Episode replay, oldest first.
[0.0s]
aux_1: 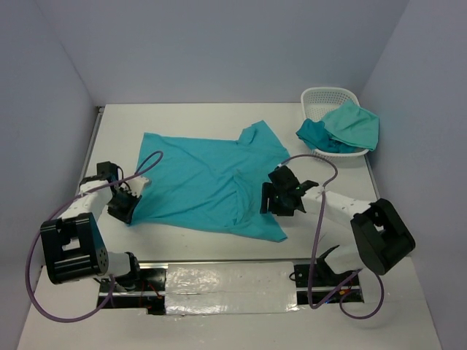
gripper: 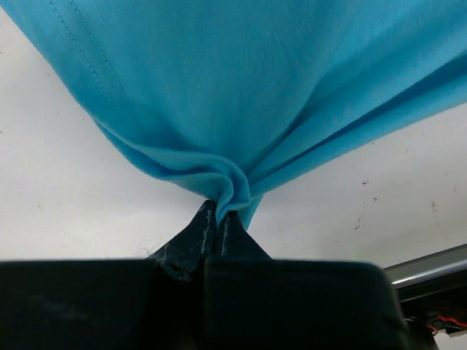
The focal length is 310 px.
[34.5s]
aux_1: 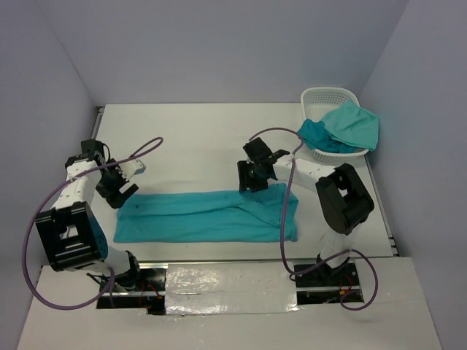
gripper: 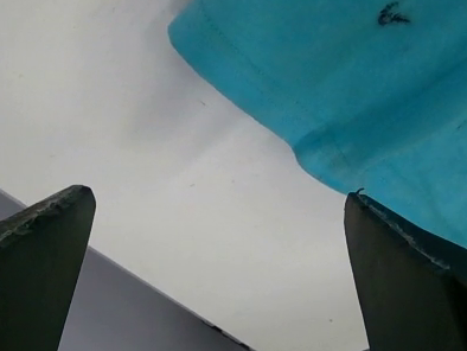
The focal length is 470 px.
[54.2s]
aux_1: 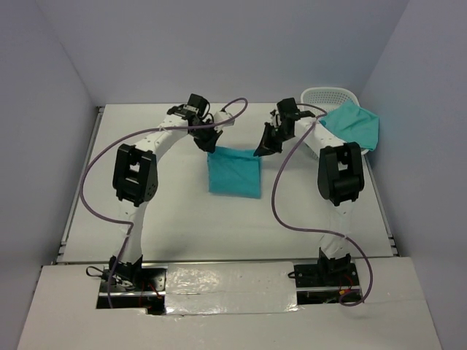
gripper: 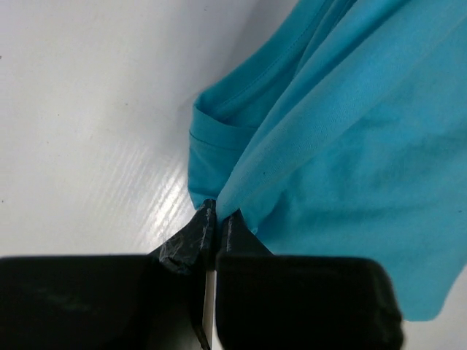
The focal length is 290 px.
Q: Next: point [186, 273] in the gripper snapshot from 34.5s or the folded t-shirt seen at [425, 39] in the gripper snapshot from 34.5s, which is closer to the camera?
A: folded t-shirt seen at [425, 39] in the gripper snapshot from 34.5s
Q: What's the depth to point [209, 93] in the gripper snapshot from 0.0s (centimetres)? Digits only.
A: 12.7
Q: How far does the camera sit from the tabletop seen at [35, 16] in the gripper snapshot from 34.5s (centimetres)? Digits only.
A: 19.2
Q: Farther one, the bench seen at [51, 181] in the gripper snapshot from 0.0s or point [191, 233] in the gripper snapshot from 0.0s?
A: bench seen at [51, 181] in the gripper snapshot from 0.0s
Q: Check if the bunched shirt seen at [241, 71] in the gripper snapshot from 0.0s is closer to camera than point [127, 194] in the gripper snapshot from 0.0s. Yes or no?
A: Yes.
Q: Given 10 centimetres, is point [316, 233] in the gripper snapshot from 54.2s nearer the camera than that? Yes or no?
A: No.
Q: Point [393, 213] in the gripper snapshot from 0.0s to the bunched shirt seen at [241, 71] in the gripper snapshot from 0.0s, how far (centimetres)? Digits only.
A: 12.4
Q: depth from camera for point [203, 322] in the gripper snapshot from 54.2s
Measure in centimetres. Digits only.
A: 7.3
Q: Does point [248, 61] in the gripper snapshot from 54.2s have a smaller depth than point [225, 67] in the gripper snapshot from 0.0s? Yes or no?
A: No.
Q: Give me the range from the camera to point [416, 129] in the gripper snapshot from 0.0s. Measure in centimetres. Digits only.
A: 14.3
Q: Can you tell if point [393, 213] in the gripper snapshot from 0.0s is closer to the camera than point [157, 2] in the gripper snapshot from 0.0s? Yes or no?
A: No.
